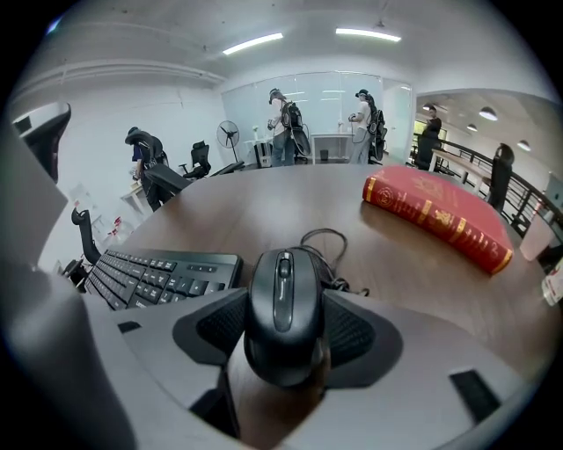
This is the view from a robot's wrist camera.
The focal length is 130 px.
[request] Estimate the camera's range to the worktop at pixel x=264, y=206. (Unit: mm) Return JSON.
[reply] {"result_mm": 249}
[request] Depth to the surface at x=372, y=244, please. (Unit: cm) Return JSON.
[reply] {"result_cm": 14.9}
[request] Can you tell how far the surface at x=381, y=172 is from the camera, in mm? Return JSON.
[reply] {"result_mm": 206}
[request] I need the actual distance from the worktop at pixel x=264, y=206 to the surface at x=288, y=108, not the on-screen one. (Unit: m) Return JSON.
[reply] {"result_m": 2.042}
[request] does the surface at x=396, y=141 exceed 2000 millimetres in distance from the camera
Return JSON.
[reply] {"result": true}
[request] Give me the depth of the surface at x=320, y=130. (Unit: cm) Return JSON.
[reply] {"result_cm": 301.0}
